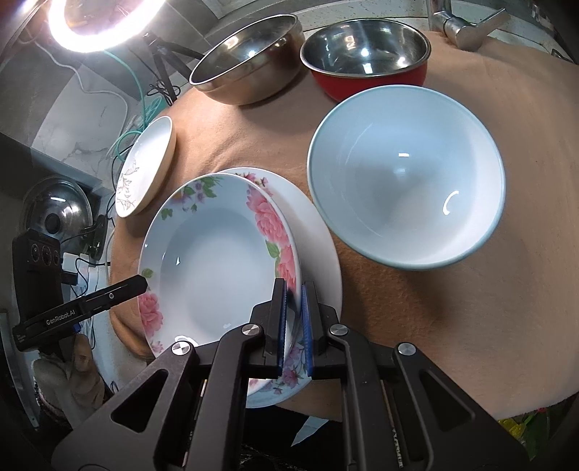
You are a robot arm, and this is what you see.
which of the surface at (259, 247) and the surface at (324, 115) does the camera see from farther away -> The surface at (324, 115)
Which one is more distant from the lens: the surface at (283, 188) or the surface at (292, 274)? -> The surface at (283, 188)
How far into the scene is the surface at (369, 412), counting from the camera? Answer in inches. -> 1.5 inches
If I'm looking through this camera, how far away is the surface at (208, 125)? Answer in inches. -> 10.4 inches
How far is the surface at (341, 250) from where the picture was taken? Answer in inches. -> 6.2 inches
